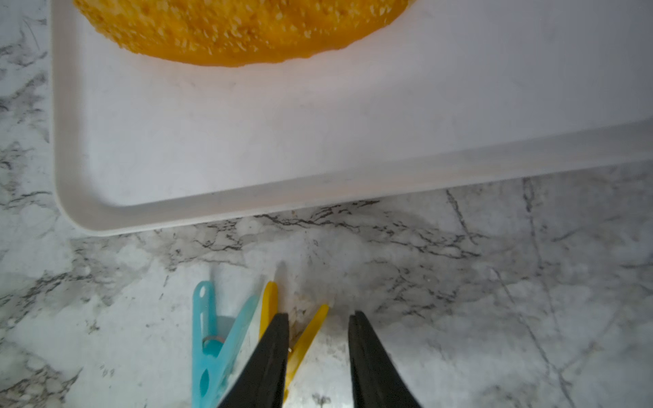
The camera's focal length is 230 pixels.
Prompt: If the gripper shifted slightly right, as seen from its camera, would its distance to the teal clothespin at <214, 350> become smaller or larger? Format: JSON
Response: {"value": "larger"}

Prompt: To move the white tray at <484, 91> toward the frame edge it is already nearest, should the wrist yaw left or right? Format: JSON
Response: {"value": "left"}

